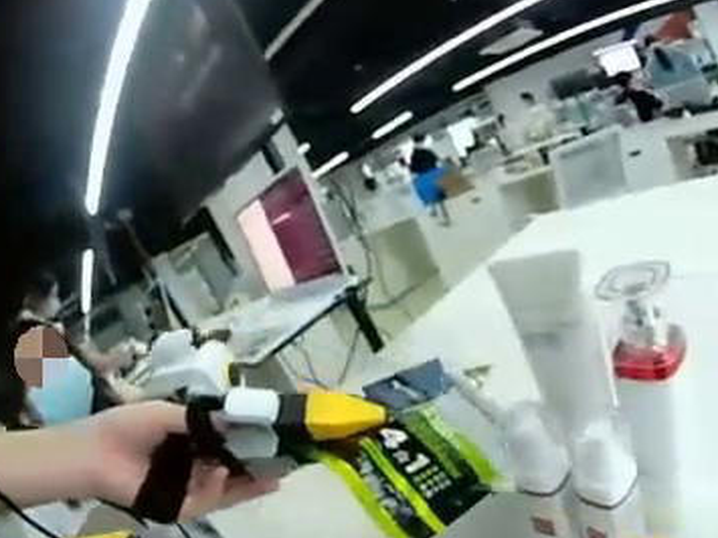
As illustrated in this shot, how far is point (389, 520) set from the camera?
198 millimetres

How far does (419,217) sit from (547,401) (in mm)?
3118

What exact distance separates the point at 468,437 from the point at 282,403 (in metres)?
0.122

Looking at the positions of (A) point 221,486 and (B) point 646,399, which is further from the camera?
(A) point 221,486

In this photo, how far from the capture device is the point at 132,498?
8.61 inches

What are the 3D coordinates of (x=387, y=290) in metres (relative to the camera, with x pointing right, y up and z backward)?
(0.269, -0.201, -4.046)

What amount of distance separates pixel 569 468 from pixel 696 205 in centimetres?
80.6

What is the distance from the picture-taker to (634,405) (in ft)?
0.586

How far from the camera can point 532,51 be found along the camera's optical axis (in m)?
5.043

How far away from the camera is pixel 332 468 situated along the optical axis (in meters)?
0.226

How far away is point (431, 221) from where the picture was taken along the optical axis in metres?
3.215

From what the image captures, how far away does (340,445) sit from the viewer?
238 millimetres

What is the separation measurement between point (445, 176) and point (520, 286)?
308.5cm

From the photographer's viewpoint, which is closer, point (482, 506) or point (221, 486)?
point (221, 486)

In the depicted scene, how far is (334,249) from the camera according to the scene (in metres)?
0.780

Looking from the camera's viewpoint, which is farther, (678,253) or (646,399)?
(678,253)

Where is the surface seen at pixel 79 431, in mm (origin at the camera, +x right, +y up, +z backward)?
(-193, -102, -231)
